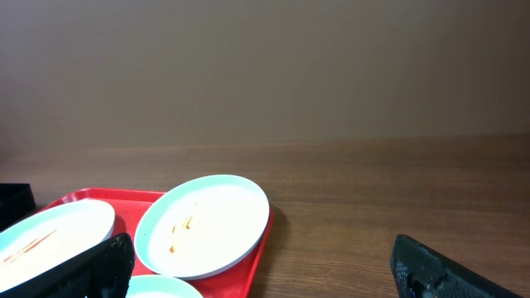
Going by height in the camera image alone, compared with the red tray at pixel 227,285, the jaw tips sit higher.
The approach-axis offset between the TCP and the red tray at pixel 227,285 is 13.3 cm.
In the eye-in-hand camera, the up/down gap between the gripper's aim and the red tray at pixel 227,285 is 18.9 cm down.
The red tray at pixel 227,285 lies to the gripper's left.
